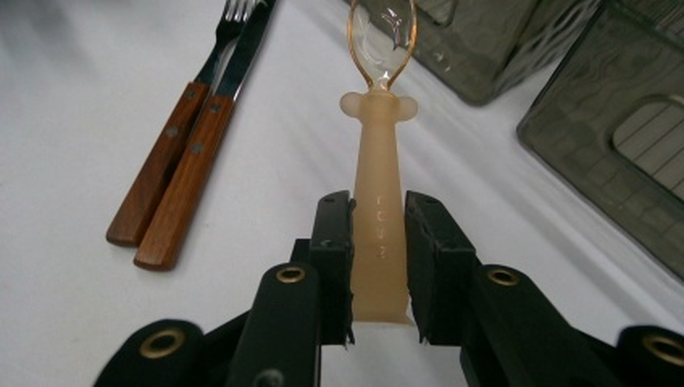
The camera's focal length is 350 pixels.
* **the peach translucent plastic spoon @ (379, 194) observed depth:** 9.0cm.
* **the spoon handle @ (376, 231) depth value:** 8.7cm.
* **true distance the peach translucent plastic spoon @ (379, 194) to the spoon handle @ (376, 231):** 1.0cm.
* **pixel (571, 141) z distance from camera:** 15.8cm.
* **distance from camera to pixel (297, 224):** 16.6cm.
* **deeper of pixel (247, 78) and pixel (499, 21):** Pixel (247, 78).
